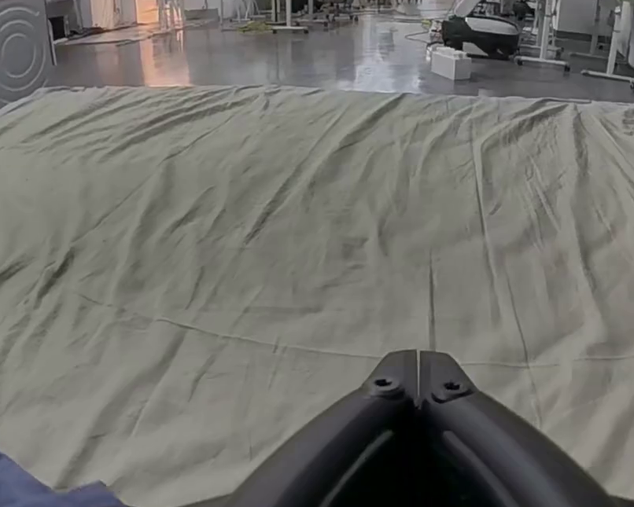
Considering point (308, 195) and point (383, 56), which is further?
point (383, 56)

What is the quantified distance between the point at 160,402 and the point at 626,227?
51.4cm

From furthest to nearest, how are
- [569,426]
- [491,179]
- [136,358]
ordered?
[491,179] > [136,358] > [569,426]

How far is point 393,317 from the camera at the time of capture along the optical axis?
38.0 centimetres

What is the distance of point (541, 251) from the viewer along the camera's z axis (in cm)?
43.0

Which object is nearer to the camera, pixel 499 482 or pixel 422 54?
pixel 499 482

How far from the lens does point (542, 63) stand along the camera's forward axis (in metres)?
3.194

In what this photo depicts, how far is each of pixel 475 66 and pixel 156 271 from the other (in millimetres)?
3518

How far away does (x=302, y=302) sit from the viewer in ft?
1.335

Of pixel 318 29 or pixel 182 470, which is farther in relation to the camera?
pixel 318 29

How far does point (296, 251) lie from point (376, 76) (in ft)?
9.991

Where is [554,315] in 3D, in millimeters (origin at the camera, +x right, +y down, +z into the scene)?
(203, 62, 354)

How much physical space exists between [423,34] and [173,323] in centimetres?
500.9

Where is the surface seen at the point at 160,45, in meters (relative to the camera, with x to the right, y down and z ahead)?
(-2.067, -2.439, 5.009)

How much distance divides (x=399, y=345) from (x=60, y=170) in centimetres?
63.3

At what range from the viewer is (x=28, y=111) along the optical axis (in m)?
1.024

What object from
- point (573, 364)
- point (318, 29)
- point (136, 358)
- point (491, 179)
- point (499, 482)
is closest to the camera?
point (499, 482)

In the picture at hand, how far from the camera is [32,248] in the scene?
19.34 inches

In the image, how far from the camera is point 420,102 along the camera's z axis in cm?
87.9

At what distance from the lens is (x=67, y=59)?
502.2cm

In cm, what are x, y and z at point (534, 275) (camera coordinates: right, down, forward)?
(20.8, 2.7, 40.0)

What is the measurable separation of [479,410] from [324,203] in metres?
0.476

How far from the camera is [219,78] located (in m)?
3.474
